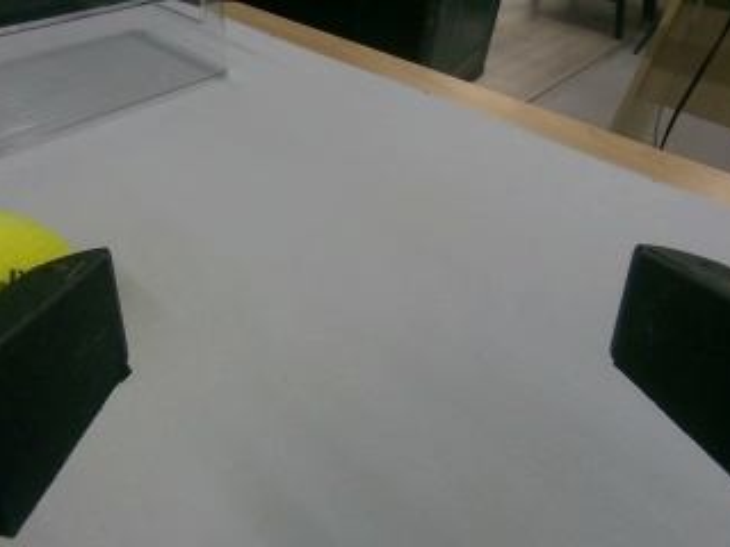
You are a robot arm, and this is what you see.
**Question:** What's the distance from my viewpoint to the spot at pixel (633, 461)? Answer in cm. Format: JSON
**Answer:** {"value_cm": 20.6}

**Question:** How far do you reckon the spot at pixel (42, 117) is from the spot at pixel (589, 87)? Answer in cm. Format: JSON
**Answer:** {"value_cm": 243.1}

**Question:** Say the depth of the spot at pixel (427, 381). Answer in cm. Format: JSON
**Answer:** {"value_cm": 22.7}

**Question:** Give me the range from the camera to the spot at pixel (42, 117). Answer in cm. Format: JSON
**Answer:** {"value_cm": 36.9}

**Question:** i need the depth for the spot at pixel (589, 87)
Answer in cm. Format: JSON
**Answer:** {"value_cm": 231.3}

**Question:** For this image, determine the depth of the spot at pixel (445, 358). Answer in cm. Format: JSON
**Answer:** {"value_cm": 23.8}

